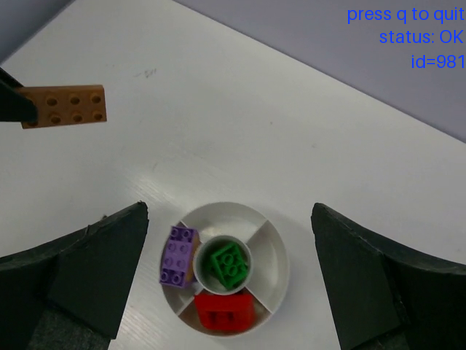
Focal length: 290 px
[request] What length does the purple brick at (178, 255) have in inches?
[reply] 2.6
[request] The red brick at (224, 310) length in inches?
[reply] 2.3
